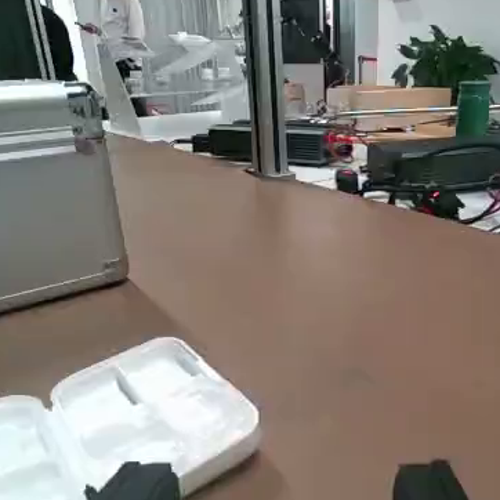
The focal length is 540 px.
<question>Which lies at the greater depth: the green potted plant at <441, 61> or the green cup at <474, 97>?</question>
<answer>Looks like the green potted plant.</answer>
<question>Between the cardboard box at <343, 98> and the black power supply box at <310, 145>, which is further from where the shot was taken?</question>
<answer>Probably the cardboard box.</answer>
